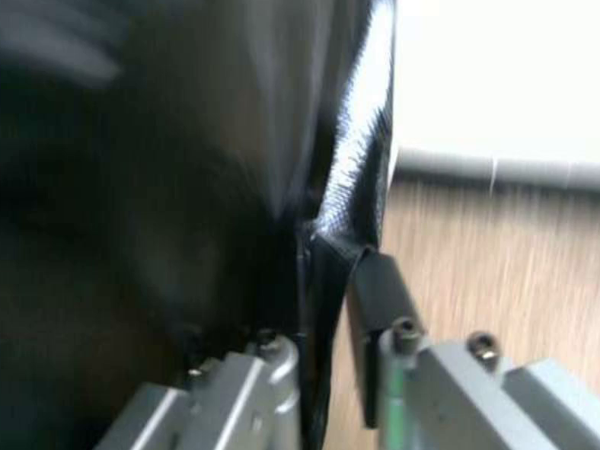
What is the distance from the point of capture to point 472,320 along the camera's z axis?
0.402 meters

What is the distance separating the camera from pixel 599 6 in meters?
0.336

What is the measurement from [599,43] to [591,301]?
201 millimetres

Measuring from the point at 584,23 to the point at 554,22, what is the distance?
25 mm

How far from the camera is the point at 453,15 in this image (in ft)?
1.203

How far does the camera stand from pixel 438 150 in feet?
1.524

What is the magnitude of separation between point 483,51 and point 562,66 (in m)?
0.079

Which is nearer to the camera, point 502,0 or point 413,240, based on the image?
point 502,0

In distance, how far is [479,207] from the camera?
0.476 metres

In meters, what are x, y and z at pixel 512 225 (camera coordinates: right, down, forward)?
(0.263, 0.000, 0.458)

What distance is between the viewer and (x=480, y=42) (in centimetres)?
37.6

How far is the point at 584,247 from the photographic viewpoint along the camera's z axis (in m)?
0.432

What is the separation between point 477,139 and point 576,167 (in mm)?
111

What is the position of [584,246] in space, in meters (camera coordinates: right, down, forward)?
(0.334, 0.019, 0.434)

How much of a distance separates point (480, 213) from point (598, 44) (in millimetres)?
178

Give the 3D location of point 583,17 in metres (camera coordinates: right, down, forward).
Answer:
(0.265, -0.146, 0.343)

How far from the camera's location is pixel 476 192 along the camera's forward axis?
0.485 meters

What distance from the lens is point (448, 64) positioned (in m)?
0.397

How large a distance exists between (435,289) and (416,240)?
0.188 ft
